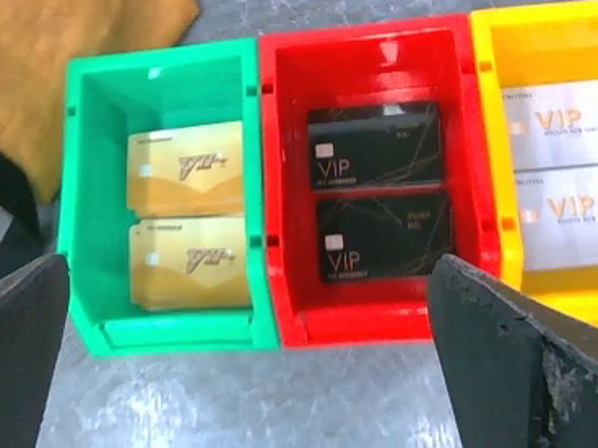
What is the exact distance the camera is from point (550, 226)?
39.7 cm

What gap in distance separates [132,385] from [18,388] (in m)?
0.31

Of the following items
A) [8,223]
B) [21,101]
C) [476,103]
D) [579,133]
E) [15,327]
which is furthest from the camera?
[8,223]

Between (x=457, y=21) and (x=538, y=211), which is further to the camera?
(x=538, y=211)

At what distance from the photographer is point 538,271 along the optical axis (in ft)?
1.29

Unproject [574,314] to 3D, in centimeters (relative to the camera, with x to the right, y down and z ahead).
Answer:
(14.8, 4.8, 35.6)

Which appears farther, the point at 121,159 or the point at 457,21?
the point at 121,159

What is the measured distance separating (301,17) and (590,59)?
19.4 centimetres

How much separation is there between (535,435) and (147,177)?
0.36 m

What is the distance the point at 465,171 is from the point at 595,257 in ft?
0.34

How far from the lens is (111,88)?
400 mm

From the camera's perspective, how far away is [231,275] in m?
0.42

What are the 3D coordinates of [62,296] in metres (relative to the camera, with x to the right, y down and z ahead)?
(-0.056, 0.017, 0.147)

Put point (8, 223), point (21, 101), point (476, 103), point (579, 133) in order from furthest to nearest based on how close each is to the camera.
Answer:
point (8, 223) > point (579, 133) > point (21, 101) > point (476, 103)

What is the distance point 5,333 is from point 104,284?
11.47 inches

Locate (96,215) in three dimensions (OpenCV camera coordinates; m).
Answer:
(-0.126, -0.006, 0.388)

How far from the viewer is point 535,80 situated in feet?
1.35

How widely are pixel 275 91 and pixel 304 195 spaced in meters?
0.07

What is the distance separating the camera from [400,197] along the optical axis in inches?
16.35

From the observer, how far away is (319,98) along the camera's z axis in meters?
0.43

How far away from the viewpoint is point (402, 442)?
0.39 m

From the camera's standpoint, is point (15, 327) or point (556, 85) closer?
point (15, 327)

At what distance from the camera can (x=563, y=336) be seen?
0.322ft
